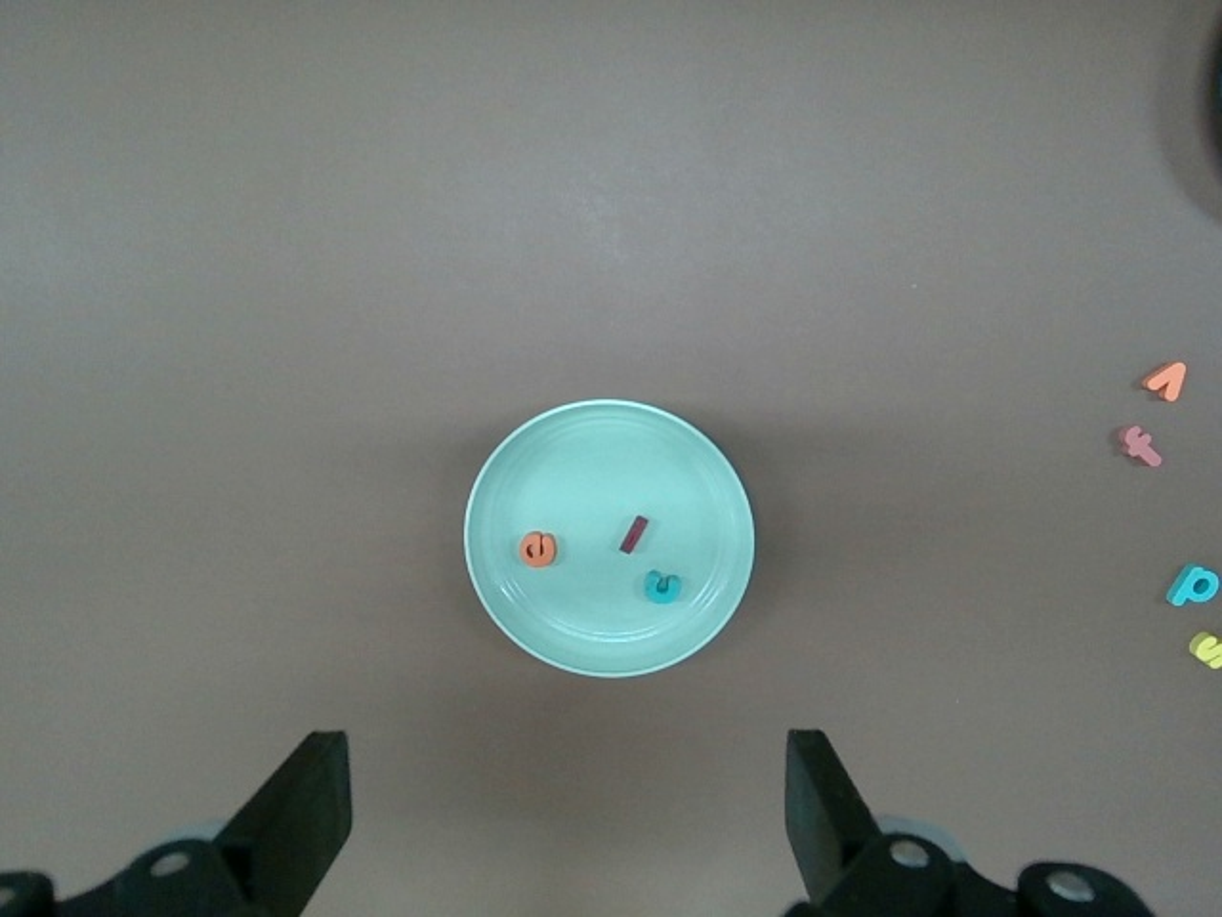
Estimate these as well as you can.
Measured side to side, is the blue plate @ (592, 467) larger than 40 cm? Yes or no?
No

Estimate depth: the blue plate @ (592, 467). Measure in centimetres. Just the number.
51.4

